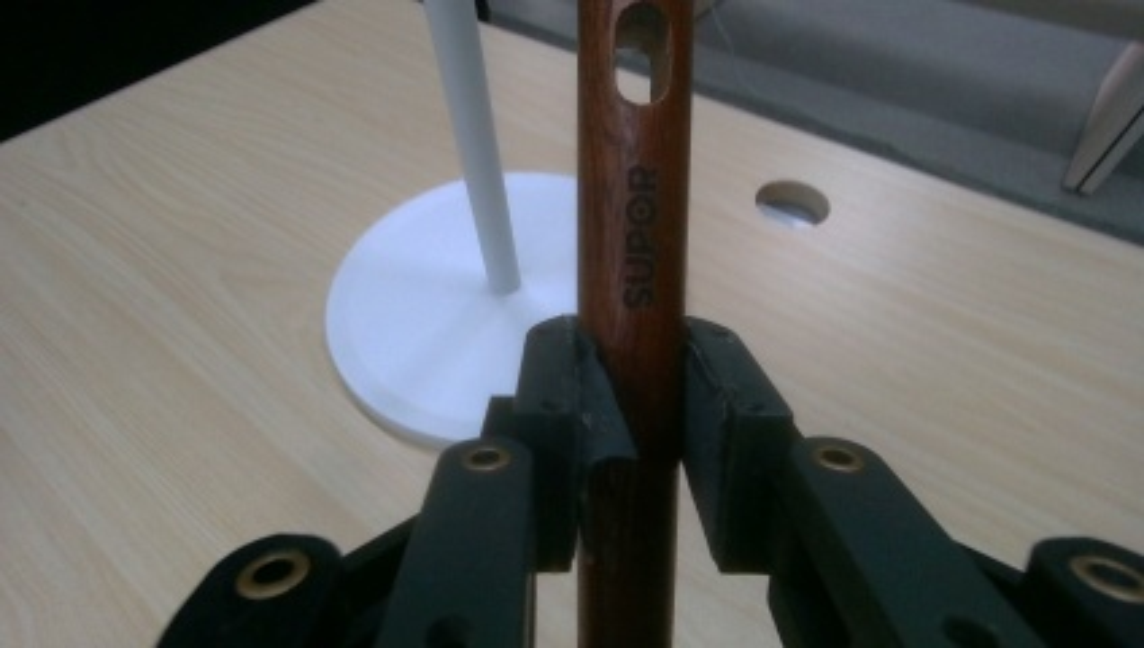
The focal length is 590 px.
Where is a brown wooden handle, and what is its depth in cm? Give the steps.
Location: (632, 130)
Opposite edges: (581, 322), (683, 325)
Span in pixels = √((683 - 581)² + (325 - 322)²) = 102 px
Real span ≈ 1.7 cm
Distance = focal length · real span / span in pixels = 590 · 1.7 / 102 = 9.8 cm
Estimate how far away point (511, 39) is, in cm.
54.6
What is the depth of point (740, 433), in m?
0.08
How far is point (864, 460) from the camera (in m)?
0.07
